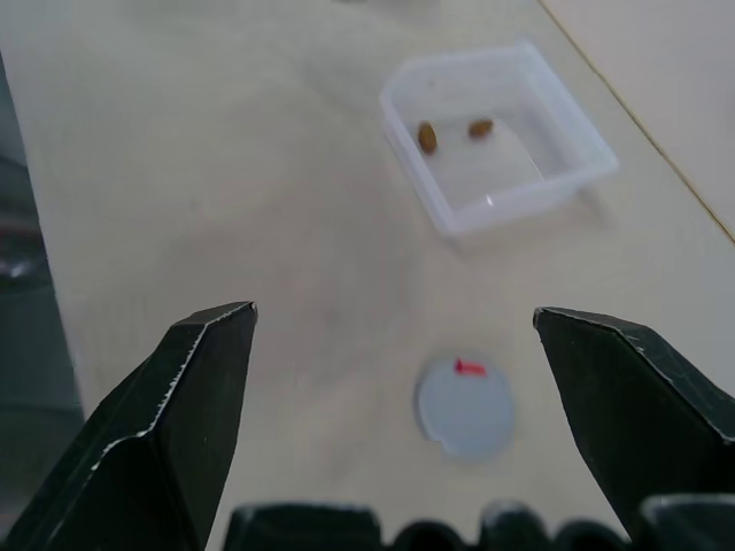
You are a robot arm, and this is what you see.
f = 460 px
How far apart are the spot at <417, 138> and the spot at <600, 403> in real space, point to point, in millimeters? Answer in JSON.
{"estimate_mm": 247}
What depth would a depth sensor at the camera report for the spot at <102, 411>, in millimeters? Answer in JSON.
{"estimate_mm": 60}
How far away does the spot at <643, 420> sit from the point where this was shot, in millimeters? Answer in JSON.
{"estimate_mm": 69}
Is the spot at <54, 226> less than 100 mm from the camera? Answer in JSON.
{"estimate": false}
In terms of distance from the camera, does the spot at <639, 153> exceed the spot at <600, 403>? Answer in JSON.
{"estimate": true}
